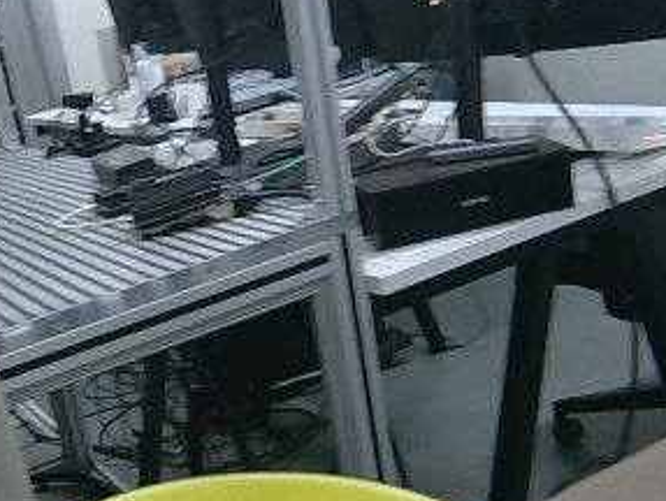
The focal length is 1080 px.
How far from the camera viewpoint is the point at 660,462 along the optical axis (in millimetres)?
483

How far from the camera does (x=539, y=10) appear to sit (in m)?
1.430

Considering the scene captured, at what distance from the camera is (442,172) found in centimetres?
124.6

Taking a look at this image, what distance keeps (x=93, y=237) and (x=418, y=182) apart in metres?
0.372

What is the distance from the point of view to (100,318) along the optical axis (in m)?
0.976

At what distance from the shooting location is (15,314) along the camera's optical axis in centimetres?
97.7

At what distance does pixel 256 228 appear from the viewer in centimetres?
112.2

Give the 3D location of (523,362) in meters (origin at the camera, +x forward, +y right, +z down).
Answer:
(1.376, 0.233, 0.140)

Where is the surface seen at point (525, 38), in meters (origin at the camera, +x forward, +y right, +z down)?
(1.453, 0.247, -0.276)

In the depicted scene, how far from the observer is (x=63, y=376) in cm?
96.4

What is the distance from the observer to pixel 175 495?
6.14 inches

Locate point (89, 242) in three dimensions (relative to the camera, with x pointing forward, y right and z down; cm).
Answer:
(119.4, -27.4, -0.9)

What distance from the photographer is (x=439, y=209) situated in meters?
1.228
